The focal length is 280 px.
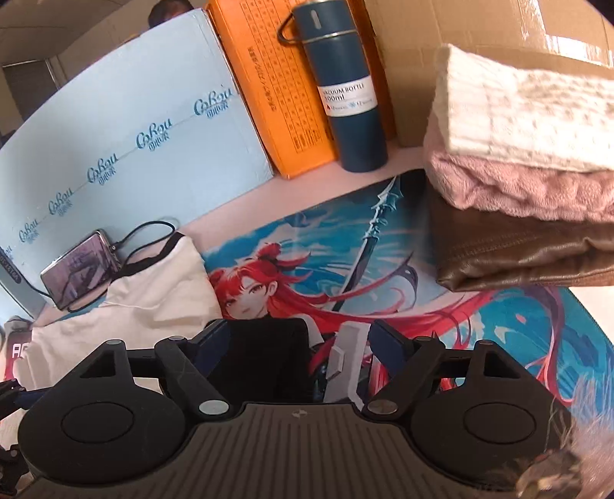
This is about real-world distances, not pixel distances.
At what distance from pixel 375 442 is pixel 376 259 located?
197mm

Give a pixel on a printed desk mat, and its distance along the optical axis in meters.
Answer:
(422, 276), 0.202 meters

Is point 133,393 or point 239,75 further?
point 239,75

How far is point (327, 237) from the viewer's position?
0.28 meters

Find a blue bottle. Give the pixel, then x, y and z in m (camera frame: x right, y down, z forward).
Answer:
[345, 96], at (0.055, -0.181, 0.287)

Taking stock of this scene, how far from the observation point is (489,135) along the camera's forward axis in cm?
13.8

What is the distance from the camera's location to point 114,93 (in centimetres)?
26.9

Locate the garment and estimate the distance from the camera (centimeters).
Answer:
(268,345), 18.4 centimeters

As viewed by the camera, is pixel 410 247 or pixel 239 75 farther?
pixel 239 75

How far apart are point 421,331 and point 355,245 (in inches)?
4.15

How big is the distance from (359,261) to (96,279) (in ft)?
1.25

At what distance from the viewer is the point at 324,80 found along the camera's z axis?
28.5 cm

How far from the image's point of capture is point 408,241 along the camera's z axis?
23.5 centimetres

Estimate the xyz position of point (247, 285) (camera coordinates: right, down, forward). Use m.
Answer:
(-0.046, 0.027, 0.262)

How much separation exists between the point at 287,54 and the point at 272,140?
4.71 inches

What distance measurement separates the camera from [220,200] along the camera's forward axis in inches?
16.05

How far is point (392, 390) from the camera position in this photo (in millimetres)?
63

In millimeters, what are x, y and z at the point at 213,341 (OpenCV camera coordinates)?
(-35, 35, 111)

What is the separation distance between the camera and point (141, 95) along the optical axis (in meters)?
0.29

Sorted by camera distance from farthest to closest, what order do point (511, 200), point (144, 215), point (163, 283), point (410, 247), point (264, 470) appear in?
point (144, 215) > point (163, 283) > point (410, 247) > point (511, 200) > point (264, 470)

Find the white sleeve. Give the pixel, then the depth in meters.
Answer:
[153,299], 0.279 meters
